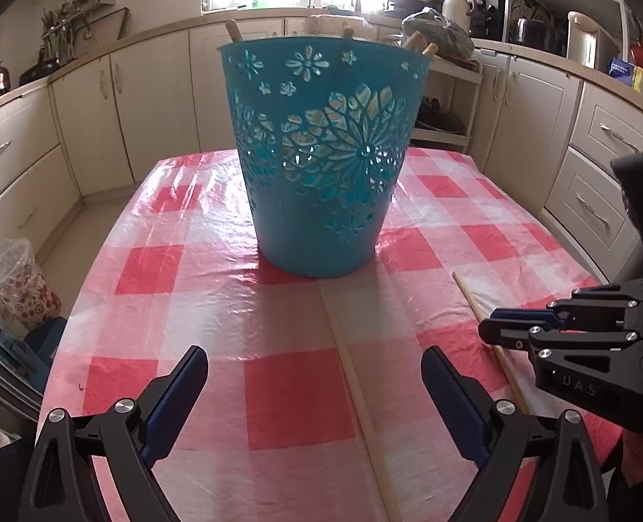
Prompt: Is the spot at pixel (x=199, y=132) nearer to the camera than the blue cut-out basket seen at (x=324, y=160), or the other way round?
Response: blue cut-out basket seen at (x=324, y=160)

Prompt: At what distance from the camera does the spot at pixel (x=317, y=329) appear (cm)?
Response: 17.0

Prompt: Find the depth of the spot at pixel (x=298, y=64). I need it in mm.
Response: 100

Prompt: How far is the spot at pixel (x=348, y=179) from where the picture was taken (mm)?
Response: 146

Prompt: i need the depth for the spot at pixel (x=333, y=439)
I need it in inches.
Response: 4.6

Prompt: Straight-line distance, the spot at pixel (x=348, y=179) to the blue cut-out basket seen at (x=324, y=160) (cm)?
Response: 1.8

